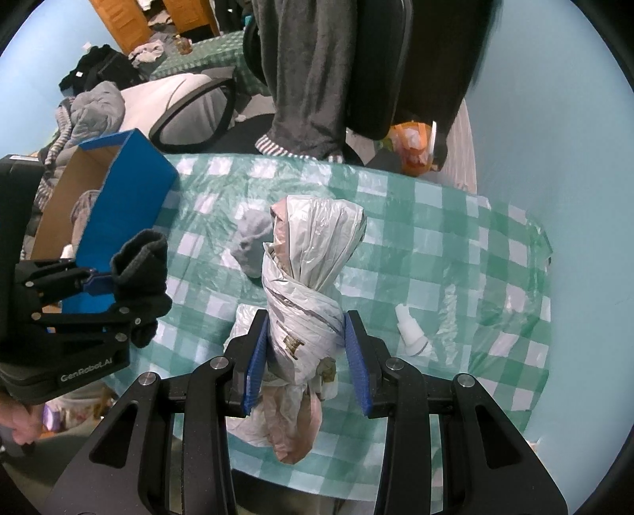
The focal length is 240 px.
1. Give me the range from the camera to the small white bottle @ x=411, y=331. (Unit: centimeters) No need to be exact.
About 21 centimeters from the camera.
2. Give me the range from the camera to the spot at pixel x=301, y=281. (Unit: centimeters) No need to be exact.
About 10 centimeters from the camera.
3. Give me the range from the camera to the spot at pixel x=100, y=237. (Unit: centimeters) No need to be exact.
About 21 centimeters from the camera.
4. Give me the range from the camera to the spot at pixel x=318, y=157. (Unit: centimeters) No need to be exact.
About 53 centimeters from the camera.
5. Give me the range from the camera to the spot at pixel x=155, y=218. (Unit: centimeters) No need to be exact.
About 31 centimeters from the camera.
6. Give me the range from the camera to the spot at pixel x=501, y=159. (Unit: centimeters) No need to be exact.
About 41 centimeters from the camera.
